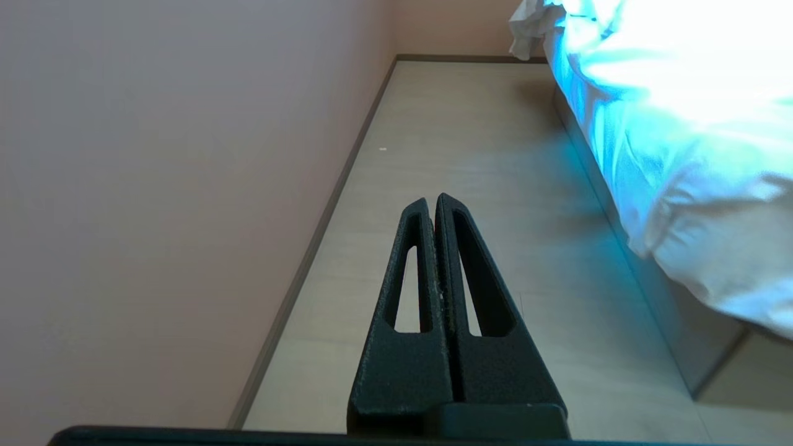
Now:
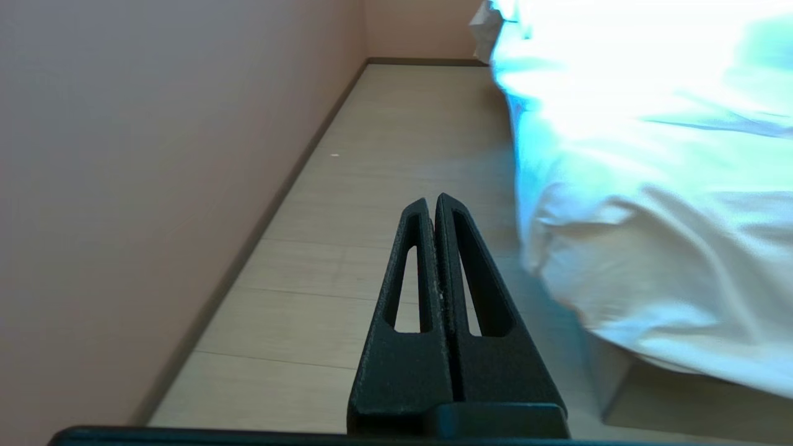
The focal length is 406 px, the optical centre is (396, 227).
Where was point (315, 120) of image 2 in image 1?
[362, 115]
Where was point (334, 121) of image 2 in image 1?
[375, 117]
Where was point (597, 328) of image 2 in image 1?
[719, 303]
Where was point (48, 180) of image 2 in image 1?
[189, 166]
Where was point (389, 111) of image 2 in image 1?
[427, 107]
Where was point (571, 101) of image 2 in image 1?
[688, 88]
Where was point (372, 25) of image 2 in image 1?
[402, 23]
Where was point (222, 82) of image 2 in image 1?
[301, 75]
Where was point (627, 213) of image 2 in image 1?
[780, 189]
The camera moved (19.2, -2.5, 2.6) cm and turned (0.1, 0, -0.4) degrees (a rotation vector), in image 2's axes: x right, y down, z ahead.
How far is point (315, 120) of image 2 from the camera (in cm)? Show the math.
Match in image 1: (362, 115)
Lens distortion: small
Without the rotation = (362, 115) rotated by (-0.1, 0, 0.4) degrees = (363, 116)
Parallax in x = 363 - 315 = 48 px
Pixels from centre = 363 - 396 = -33 px
Depth = (focal length * move right - pixels from centre * move ahead) / parallax = (406 * 19.2 - (-33) * 2.6) / 48 = (7795.2 - (-85.8)) / 48 = 7881 / 48 = 164.2 cm
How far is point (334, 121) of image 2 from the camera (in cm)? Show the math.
Match in image 1: (375, 117)
Lens distortion: small
Without the rotation = (375, 117) rotated by (-0.1, 0, 0.4) degrees = (376, 118)
Parallax in x = 376 - 334 = 42 px
Pixels from centre = 376 - 396 = -20 px
Depth = (focal length * move right - pixels from centre * move ahead) / parallax = (406 * 19.2 - (-20) * 2.6) / 42 = (7795.2 - (-52)) / 42 = 7847.2 / 42 = 186.8 cm
